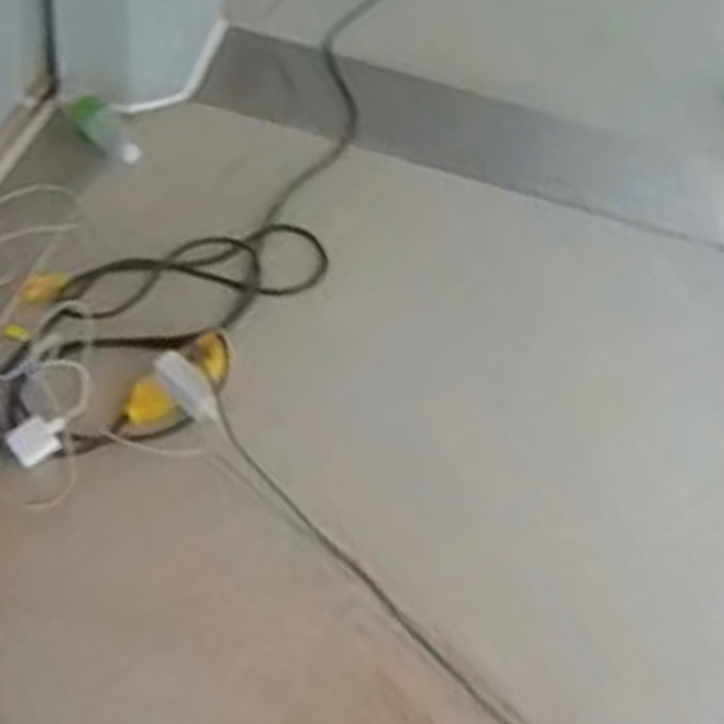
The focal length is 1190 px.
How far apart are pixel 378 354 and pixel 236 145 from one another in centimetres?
51.7

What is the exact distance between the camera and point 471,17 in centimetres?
225.8

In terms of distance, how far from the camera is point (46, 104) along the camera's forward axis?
204.5 cm

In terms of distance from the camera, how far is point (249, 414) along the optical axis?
1685 millimetres

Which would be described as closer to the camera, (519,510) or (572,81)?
(519,510)

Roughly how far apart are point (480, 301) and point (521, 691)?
0.633 metres

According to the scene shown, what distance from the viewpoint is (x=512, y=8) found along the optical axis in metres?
2.298

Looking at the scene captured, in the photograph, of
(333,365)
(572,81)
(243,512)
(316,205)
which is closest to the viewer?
(243,512)

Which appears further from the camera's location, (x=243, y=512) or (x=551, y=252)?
(x=551, y=252)

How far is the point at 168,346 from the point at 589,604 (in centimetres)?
69.2

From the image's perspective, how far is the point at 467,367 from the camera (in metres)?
1.813

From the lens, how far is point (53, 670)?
144.1cm

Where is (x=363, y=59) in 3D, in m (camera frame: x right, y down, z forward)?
(0.004, -0.584, 2.268)

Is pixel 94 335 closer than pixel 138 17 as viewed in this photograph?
Yes

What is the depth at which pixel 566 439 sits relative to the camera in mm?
1780

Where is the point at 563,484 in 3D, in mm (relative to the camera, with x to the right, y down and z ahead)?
(288, 174, 1738)

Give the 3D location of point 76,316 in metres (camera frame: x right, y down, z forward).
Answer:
(-0.427, -0.067, 1.755)

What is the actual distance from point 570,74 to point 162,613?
1313 mm

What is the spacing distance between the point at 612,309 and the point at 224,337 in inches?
25.18

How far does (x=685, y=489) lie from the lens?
5.734 feet

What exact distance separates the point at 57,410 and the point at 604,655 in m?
0.802

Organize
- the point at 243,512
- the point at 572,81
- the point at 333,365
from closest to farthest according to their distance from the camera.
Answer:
1. the point at 243,512
2. the point at 333,365
3. the point at 572,81

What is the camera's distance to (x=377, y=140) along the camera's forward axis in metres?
2.134
